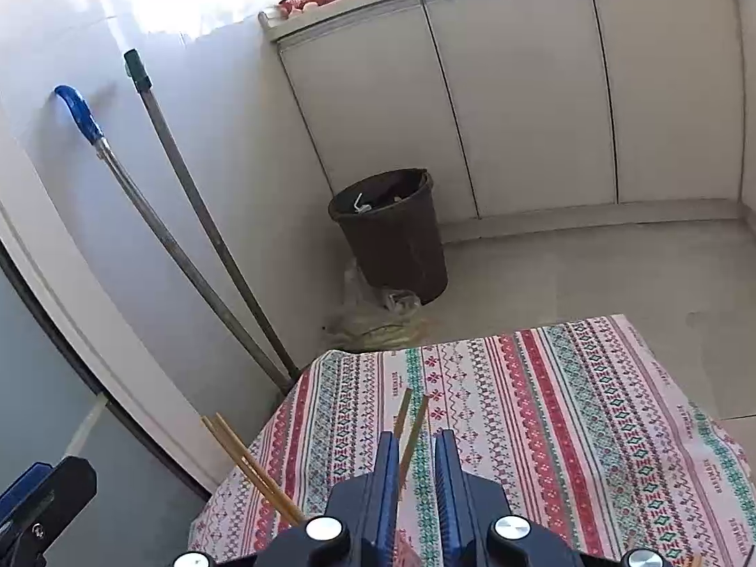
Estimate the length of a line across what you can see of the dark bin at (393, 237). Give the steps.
Physical size: about 21.5 cm
Edge pixels: (350, 246), (438, 232)
Apparent size = sqrt((438 - 350)^2 + (246 - 232)^2) = 89 px
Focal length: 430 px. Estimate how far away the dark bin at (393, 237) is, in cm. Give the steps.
Depth = focal length * physical size / apparent size = 430 * 21.5 / 89 = 103.9 cm
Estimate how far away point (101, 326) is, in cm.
38.3
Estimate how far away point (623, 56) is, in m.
0.78
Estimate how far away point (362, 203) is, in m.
1.07
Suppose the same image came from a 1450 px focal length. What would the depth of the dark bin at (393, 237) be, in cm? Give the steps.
Depth = focal length * physical size / apparent size = 1450 * 21.5 / 89 = 350.3 cm
